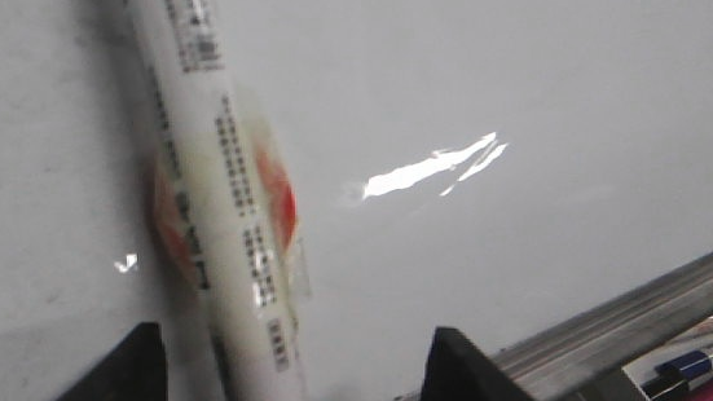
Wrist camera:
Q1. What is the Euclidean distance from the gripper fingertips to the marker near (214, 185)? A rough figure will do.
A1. 4 cm.

